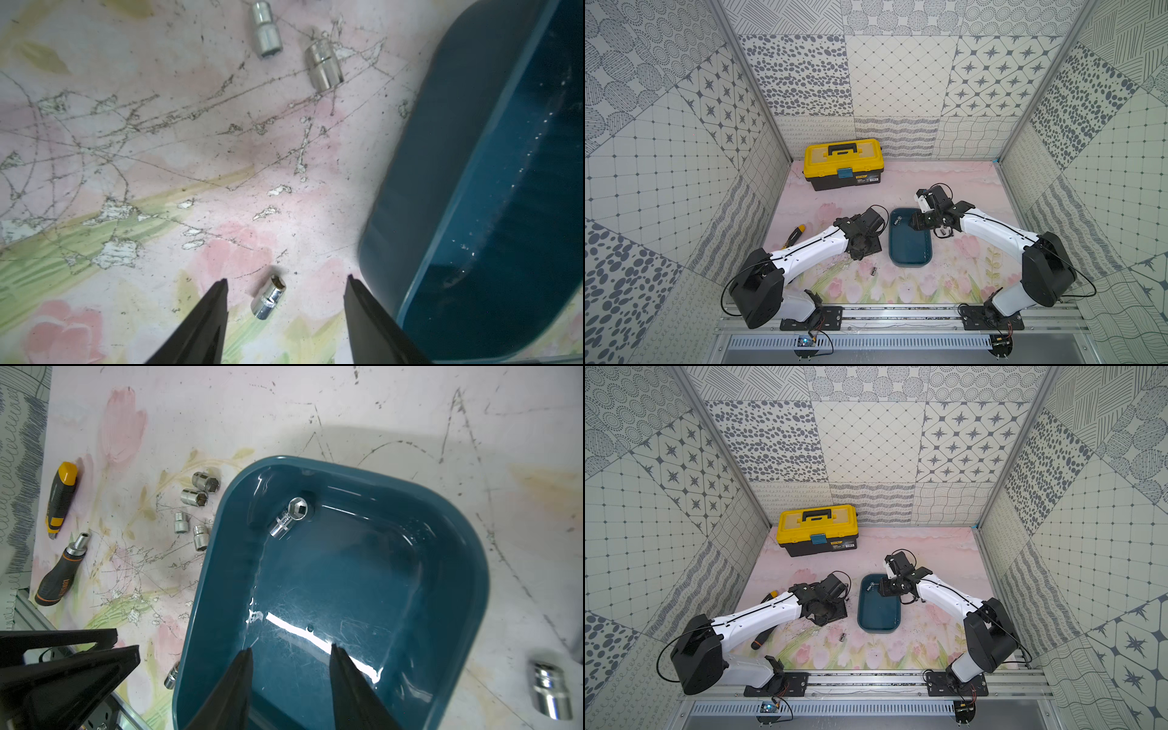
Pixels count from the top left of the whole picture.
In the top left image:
### Determine how far the end effector tips are from the small socket at (268, 301). Answer in a sentence.
The distance from the fingertips to the small socket at (268, 301) is 8.1 cm.

